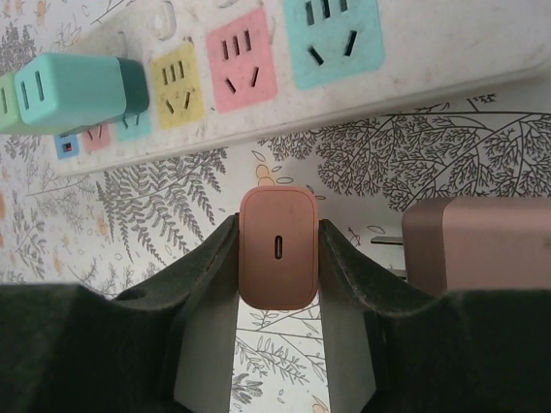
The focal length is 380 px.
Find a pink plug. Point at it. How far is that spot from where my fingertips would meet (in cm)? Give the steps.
Where the fingertips would meet: at (279, 227), depth ≈ 14.9 cm
Pink plug: at (278, 268), depth ≈ 13.1 cm
Forward = object depth - fingertip depth = 13.1 - 14.9 = -1.8 cm
Right of the fingertips ≈ 0.0 cm
Down from the fingertips ≈ 1.1 cm
Straight-line distance = sqrt(forward^2 + right^2 + down^2) = sqrt((-1.8)^2 + 0.0^2 + 1.1^2) = 2.1 cm
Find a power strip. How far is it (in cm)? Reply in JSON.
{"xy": [476, 6], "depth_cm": 9.7}
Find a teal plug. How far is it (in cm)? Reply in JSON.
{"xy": [75, 91], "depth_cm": 16.2}
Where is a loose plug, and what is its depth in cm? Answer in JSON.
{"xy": [486, 243], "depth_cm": 10.8}
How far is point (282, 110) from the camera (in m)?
0.140
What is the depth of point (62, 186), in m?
0.342
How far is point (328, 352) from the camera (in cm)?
11.5
